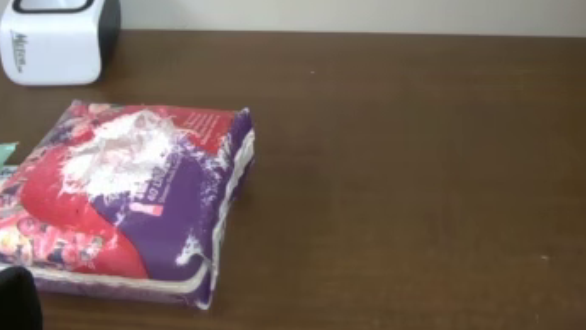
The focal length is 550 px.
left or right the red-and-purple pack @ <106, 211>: left
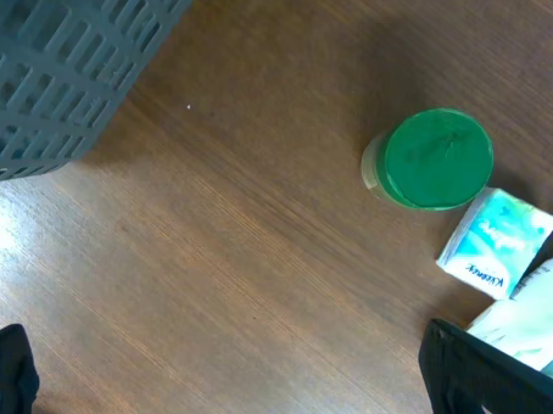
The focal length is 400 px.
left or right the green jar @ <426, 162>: right
